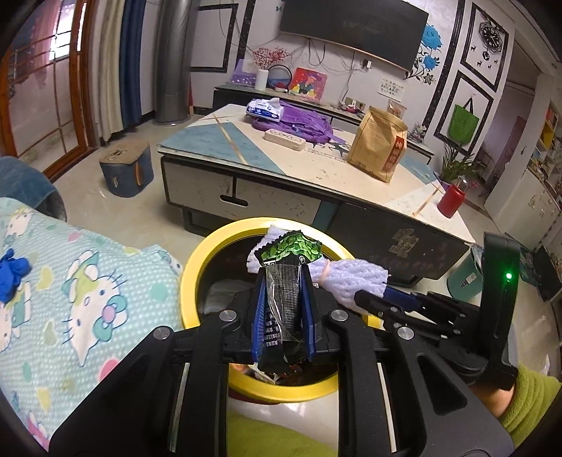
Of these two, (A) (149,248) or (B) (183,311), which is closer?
(B) (183,311)

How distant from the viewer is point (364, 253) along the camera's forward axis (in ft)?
2.539

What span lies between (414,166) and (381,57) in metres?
1.165

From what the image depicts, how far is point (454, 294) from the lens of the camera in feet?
2.957

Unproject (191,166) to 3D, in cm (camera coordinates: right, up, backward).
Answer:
(-30.2, 19.5, -67.6)

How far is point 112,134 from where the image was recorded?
146.3cm

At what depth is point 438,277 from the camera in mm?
790

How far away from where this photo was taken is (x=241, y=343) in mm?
65

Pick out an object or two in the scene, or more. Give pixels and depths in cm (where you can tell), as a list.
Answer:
- round yellow-rimmed bin (197, 260): 25.4 cm
- crinkled black foil wrapper (286, 281): 10.2 cm
- white foam net (348, 278)

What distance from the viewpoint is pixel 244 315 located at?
7.9 cm

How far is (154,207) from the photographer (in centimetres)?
101.1

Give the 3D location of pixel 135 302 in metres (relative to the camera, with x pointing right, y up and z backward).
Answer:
(-0.135, -0.072, -0.158)

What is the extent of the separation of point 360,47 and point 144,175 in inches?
76.17

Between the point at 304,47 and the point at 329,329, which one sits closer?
the point at 329,329

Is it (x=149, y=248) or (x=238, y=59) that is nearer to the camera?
(x=149, y=248)

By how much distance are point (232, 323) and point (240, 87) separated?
1968 millimetres

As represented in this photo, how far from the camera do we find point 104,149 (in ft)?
4.448

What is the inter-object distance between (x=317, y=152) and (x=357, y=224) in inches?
12.78
